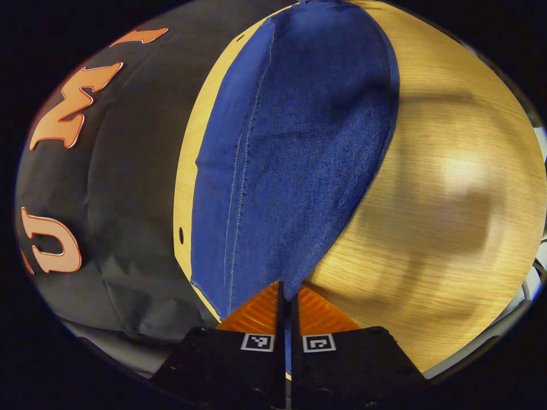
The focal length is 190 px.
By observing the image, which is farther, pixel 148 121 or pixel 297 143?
pixel 148 121

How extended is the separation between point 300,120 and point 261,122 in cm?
6.2

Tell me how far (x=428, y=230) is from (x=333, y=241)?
70 mm

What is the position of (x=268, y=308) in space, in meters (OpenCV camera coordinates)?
(-0.004, 0.074, 0.098)

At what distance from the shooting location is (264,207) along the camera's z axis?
0.19 meters

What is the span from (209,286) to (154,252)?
0.39m

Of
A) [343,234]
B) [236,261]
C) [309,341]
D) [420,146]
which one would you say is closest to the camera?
[309,341]

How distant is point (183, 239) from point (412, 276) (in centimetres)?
55.4

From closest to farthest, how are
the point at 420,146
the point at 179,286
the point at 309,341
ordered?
the point at 309,341, the point at 420,146, the point at 179,286

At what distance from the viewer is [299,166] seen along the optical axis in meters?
0.15

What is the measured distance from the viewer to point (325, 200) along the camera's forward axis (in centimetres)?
13.0

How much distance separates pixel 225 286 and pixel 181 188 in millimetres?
386

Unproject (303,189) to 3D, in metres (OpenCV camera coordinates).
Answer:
(0.025, -0.015, 0.146)

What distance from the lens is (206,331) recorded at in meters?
0.06

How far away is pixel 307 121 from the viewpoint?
0.466 ft

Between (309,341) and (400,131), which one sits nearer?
(309,341)

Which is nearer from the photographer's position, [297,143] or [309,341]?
[309,341]

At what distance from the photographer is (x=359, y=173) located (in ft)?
0.36

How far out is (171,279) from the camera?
59.8 cm

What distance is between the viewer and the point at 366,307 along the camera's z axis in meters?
0.10

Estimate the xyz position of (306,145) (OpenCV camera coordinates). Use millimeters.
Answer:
(28, -59, 148)

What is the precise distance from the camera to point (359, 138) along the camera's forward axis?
10.5 centimetres

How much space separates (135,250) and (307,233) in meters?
0.66
